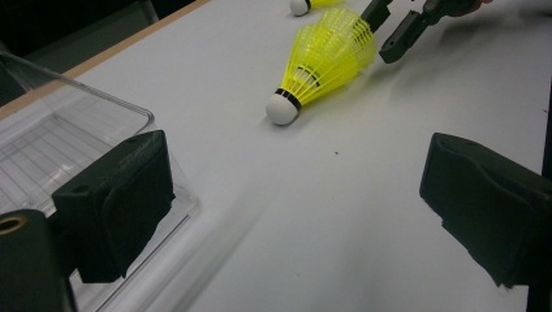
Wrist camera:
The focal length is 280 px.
To pick up the yellow shuttlecock at (333, 44), how wide is it across? Around 5.7 centimetres
distance from camera to the yellow shuttlecock at (333, 44)? Around 24.1 centimetres
